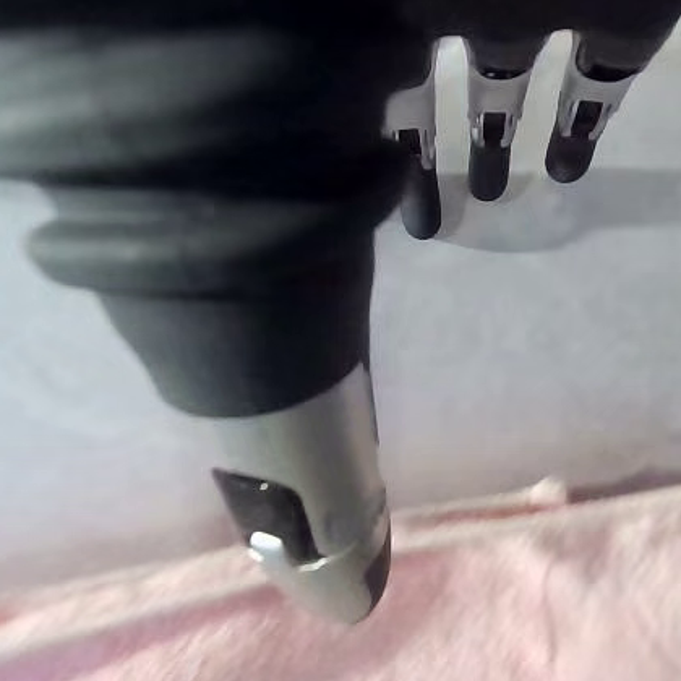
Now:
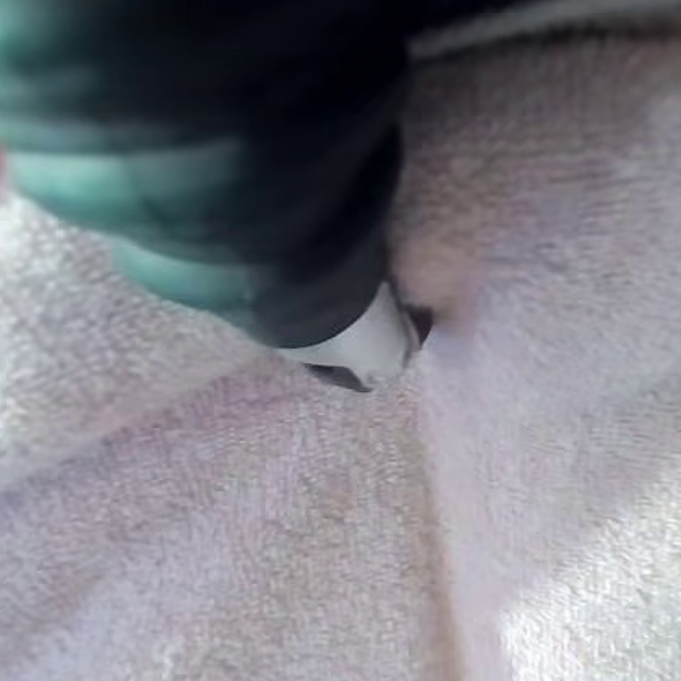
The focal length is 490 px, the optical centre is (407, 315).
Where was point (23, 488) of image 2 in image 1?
out of view
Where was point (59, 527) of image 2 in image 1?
out of view
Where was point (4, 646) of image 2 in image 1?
out of view
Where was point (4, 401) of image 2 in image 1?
out of view
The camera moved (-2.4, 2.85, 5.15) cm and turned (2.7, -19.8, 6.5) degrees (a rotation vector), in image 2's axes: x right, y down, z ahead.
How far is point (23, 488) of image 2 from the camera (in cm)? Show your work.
In image 1: out of view, so can't triangulate
Depth by eye ≈ 10.3 cm
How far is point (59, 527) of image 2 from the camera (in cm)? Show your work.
In image 1: out of view, so can't triangulate
Depth by eye ≈ 10.5 cm
